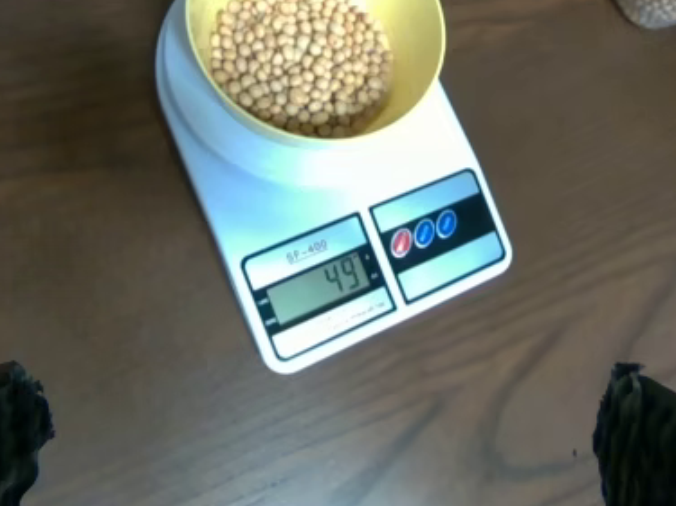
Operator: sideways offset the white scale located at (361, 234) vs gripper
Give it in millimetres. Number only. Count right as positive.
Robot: +18
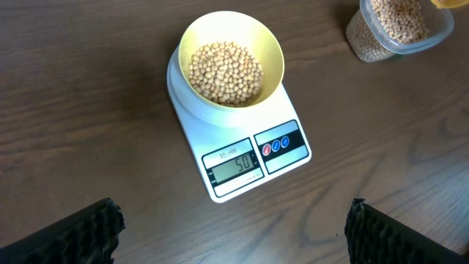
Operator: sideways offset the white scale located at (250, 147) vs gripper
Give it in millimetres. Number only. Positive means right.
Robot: +18
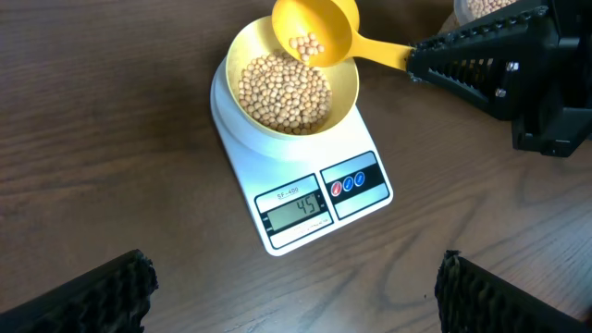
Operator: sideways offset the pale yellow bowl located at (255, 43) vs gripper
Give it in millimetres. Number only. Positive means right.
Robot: -40
